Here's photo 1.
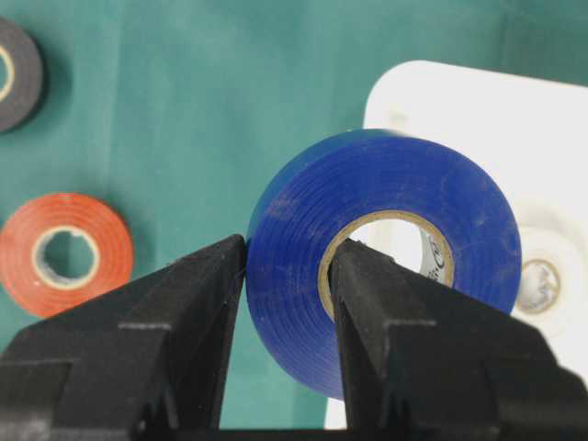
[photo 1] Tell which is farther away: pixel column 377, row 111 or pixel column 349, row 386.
Pixel column 377, row 111 is the farther one.
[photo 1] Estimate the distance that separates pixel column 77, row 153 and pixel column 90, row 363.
I'd say 0.287 m.
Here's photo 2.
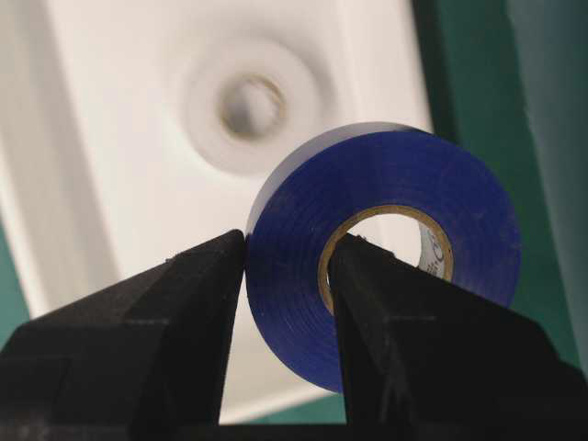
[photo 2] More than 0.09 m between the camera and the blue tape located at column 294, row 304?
yep
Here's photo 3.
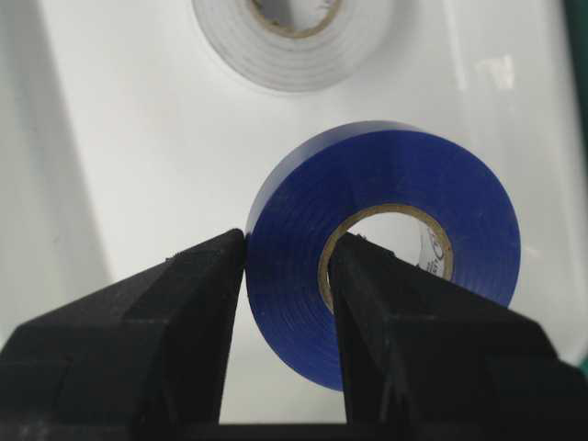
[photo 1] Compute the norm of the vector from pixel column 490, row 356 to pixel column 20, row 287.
approx 0.308 m
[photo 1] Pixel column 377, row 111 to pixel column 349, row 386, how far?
They're about 0.234 m apart.
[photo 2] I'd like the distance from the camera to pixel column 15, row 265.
It's about 0.334 m away.
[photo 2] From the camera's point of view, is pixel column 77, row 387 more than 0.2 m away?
nope
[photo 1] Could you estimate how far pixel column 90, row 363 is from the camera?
Maybe 0.079 m.
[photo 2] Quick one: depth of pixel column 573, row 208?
The depth is 0.392 m.
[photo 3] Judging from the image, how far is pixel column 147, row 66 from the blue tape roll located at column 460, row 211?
roughly 0.144 m
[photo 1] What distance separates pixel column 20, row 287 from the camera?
Around 0.332 m.
